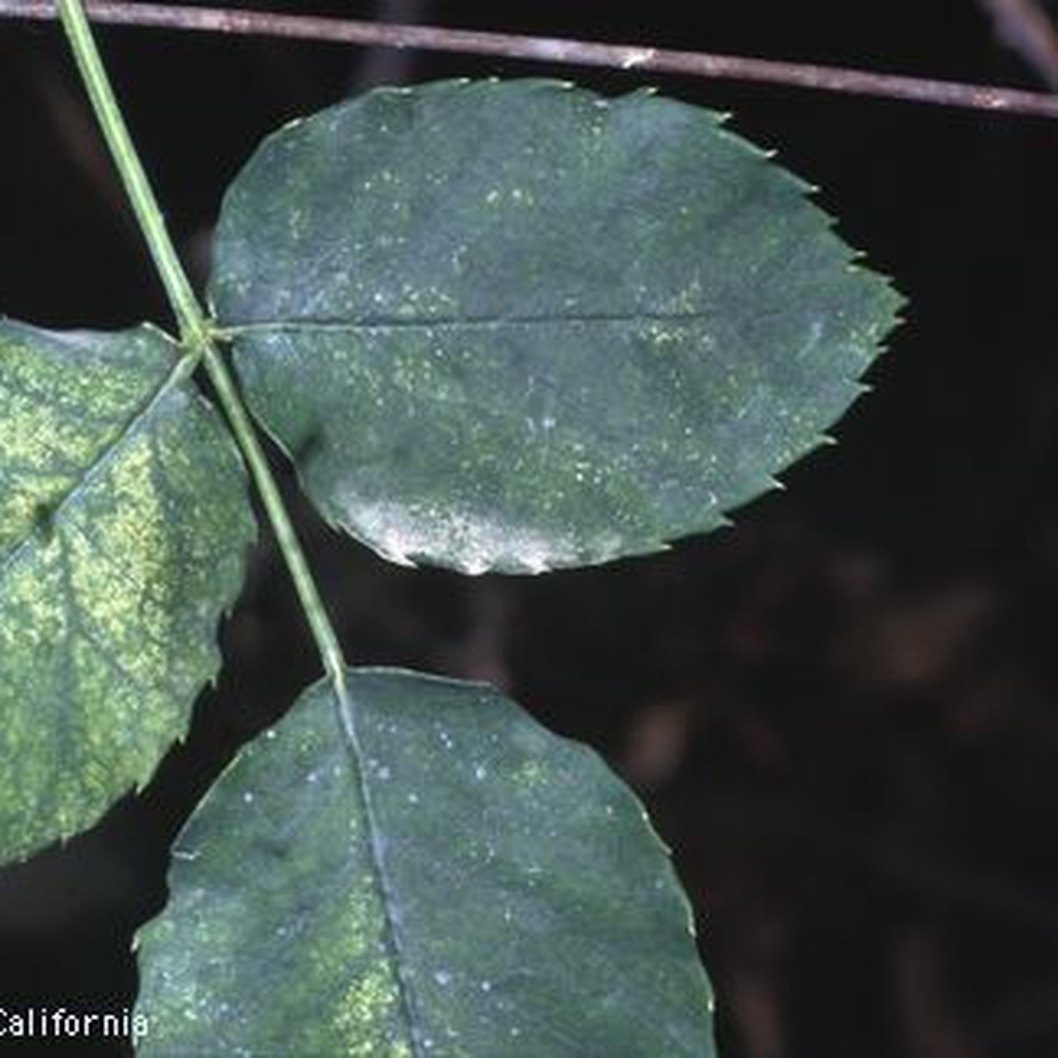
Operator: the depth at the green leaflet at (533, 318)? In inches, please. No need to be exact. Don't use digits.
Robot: eight inches
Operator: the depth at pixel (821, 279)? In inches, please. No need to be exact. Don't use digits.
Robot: eight inches
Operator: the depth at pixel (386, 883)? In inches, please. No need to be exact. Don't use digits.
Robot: eight inches
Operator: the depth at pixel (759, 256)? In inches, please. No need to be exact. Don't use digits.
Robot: eight inches
